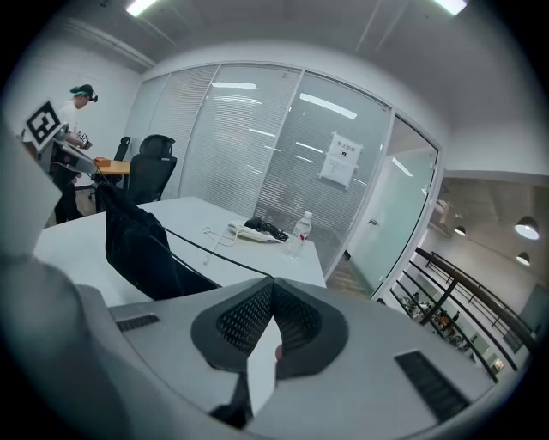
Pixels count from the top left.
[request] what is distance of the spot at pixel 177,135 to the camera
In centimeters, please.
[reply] 131 centimeters
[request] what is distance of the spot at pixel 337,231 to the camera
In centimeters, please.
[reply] 133 centimeters
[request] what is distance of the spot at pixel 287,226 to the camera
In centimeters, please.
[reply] 139 centimeters
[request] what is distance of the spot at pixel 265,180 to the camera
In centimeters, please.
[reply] 131 centimeters
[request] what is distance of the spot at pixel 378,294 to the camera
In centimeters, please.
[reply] 140 centimeters
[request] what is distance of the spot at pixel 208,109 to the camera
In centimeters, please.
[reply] 119 centimeters
